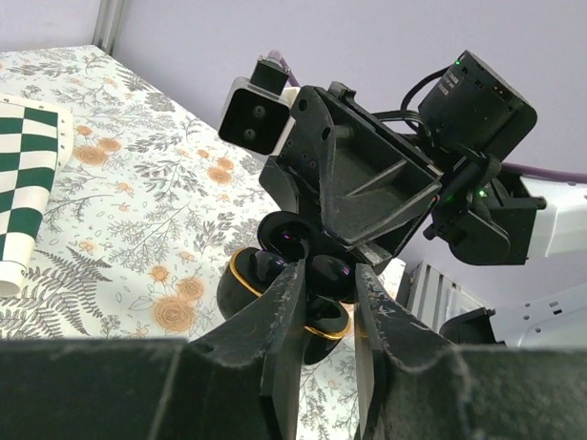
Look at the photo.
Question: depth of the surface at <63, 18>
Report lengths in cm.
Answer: Roughly 72.0 cm from the viewpoint.

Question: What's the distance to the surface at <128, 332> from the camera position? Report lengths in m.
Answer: Its depth is about 0.415 m.

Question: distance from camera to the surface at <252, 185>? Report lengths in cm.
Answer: 69.6 cm from the camera.

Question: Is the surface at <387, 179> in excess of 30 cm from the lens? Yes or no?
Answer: No.

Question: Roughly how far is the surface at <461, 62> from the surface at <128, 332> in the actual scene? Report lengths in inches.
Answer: Straight line: 14.9 in.

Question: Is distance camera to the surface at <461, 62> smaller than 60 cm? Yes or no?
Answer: Yes.

